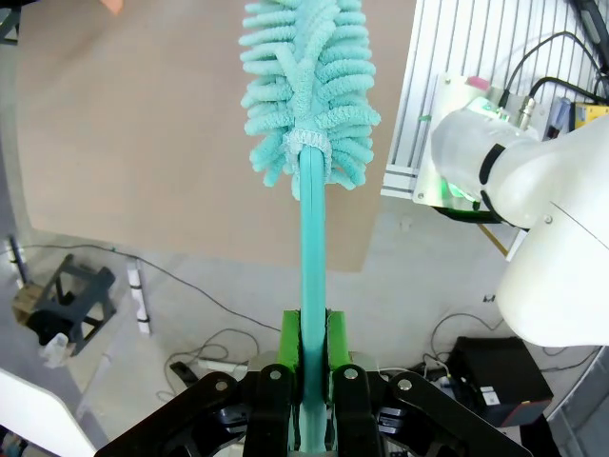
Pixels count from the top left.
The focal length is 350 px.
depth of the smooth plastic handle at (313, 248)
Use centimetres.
12.9 centimetres
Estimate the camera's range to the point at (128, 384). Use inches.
79.7 inches
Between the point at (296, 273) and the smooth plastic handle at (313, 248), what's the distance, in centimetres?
144.3 centimetres
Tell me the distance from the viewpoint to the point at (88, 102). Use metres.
0.398 metres
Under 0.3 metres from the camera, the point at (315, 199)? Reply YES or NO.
YES
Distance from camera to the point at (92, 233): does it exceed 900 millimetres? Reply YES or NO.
NO
